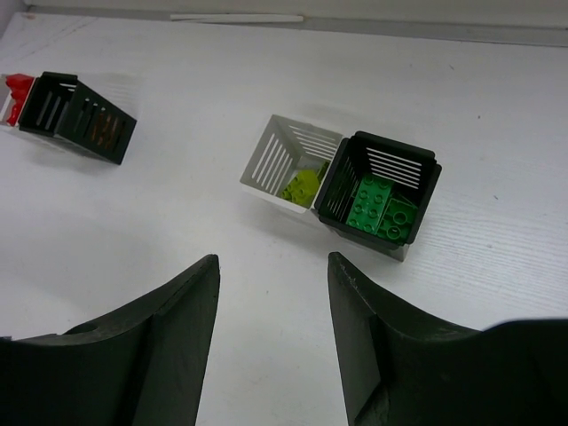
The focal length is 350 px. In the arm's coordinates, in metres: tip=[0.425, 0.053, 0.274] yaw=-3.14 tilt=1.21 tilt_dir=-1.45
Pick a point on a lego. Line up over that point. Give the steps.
Lego: at (374, 193)
Where the gripper would land: (350, 302)
Error right in the image ≈ 0.037 m
Error up in the image ≈ 0.104 m
Image right, in the arm's axes = (cos(yaw), sin(yaw)) = (cos(-3.14), sin(-3.14)) = (-1.000, -0.002)
Image up, in the arm's axes = (-sin(yaw), cos(yaw)) = (0.002, -1.000)
Move = error right * image right + error up * image up = 0.037 * (-1.000, -0.002) + 0.104 * (0.002, -1.000) = (-0.037, -0.104) m
Goal = tip + move = (0.425, 0.053) + (-0.037, -0.104) = (0.388, -0.051) m
Distance to move = sqrt((-0.037)^2 + (-0.104)^2) = 0.110 m
Already lined up (within 0.02 m)? 0.110 >= 0.02, so no
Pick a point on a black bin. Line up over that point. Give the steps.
Black bin: at (82, 108)
Where the gripper would land: (350, 302)
Error right in the image ≈ -0.311 m
Error up in the image ≈ 0.243 m
Image right, in the arm's axes = (cos(yaw), sin(yaw)) = (cos(-3.14), sin(-3.14)) = (-1.000, -0.002)
Image up, in the arm's axes = (-sin(yaw), cos(yaw)) = (0.002, -1.000)
Move = error right * image right + error up * image up = -0.311 * (-1.000, -0.002) + 0.243 * (0.002, -1.000) = (0.311, -0.242) m
Goal = tip + move = (0.425, 0.053) + (0.311, -0.242) = (0.736, -0.189) m
Distance to move = sqrt(0.311^2 + (-0.242)^2) = 0.394 m
Already lined up (within 0.02 m)? 0.394 >= 0.02, so no
